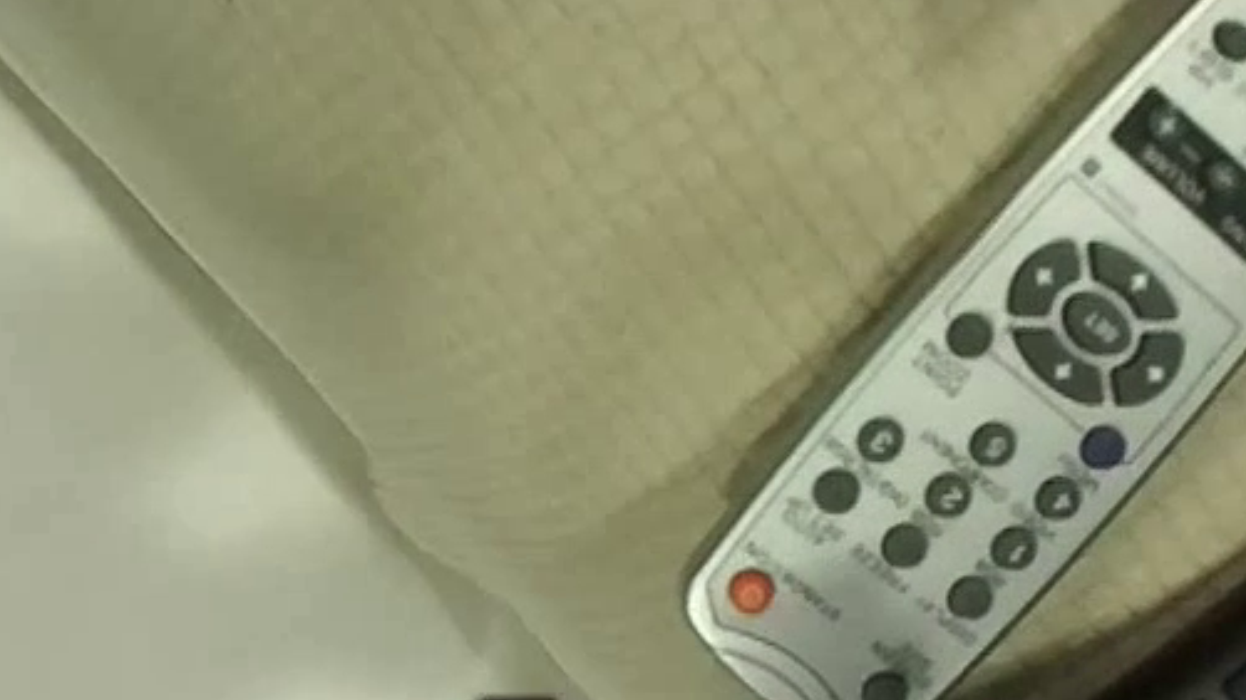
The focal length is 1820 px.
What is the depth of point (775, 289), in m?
0.297
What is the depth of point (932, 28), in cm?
28.4
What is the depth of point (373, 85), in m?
0.302
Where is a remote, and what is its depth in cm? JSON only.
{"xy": [1088, 309], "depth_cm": 27.5}
